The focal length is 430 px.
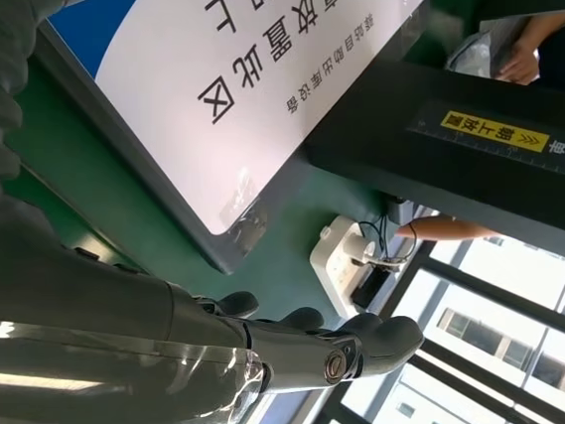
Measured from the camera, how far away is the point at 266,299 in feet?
1.802

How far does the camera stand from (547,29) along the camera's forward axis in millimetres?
961

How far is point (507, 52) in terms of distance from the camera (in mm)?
938

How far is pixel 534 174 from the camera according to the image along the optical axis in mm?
344

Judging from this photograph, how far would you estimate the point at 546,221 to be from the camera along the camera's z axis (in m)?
0.321

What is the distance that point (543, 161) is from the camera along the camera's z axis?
348mm

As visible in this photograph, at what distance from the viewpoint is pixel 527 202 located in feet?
1.096

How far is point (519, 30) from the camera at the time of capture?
3.150ft

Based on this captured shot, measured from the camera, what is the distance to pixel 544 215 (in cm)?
32.4
